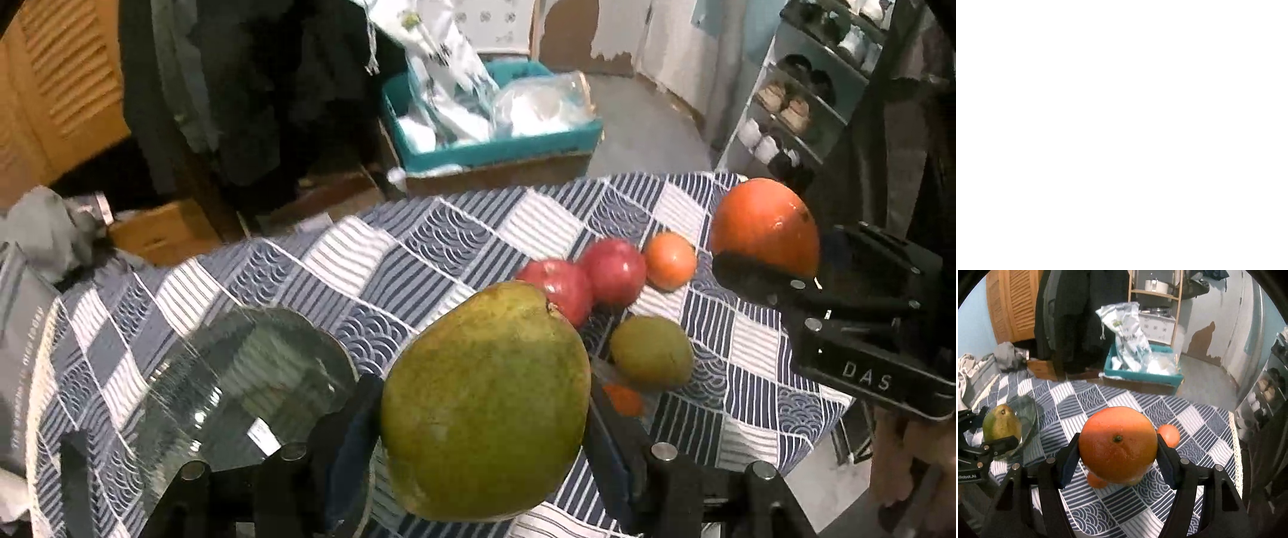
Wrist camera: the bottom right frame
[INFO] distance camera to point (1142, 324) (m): 0.618
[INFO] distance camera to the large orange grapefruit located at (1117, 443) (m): 0.081
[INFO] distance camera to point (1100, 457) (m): 0.081
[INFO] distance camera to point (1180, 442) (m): 0.306
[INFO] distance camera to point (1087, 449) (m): 0.086
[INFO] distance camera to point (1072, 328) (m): 0.512
